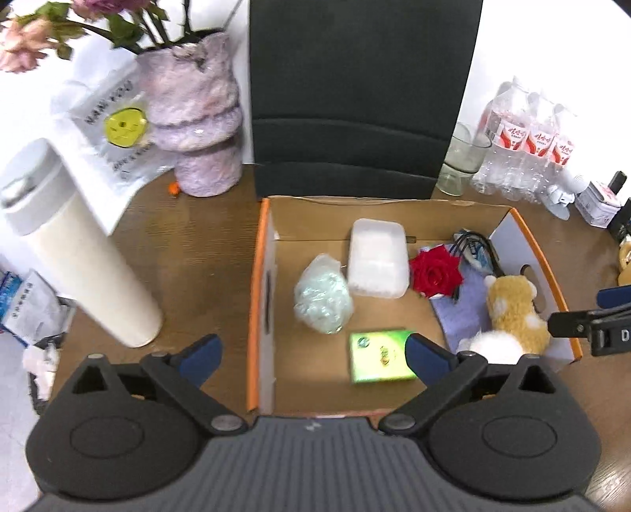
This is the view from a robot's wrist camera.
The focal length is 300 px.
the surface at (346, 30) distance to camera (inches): 9.3
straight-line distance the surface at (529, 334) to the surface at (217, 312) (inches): 13.0
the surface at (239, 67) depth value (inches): 12.8
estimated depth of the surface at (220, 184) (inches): 16.2
